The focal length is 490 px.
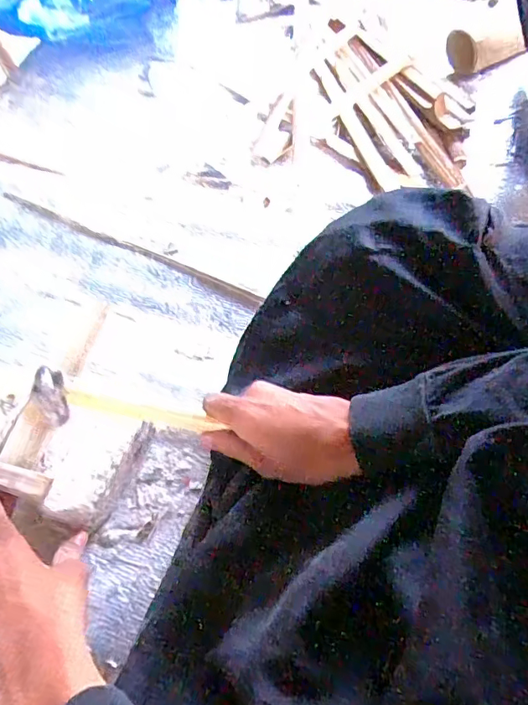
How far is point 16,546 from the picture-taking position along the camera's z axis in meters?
0.391

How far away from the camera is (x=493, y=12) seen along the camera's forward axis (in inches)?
39.55

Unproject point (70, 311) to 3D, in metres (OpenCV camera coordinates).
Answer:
(-0.255, -0.055, 0.660)

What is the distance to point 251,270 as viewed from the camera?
668mm

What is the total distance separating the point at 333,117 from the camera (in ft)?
2.611

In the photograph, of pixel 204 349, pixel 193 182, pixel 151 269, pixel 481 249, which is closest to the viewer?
pixel 481 249

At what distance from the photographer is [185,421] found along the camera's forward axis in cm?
41.0

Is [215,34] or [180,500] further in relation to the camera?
[215,34]

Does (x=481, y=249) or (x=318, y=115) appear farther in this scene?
(x=318, y=115)

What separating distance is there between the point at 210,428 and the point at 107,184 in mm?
527

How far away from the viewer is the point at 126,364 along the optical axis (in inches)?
23.93

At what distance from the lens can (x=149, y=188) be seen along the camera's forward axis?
0.764 m

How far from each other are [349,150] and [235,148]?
18.5 centimetres

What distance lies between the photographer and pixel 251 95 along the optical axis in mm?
854

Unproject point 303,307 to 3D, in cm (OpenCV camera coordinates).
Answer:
(4.2, -4.8, 51.0)

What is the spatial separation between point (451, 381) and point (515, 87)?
687 mm

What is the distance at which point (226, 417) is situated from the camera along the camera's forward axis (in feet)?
1.305

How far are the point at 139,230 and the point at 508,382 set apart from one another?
0.550 metres

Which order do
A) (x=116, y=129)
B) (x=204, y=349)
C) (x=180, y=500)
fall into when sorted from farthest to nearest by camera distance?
(x=116, y=129)
(x=204, y=349)
(x=180, y=500)

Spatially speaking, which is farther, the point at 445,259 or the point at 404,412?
the point at 445,259

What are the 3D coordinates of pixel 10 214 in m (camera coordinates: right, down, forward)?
(-0.385, -0.211, 0.759)

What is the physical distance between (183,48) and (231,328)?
621 millimetres

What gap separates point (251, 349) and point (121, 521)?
0.721 feet
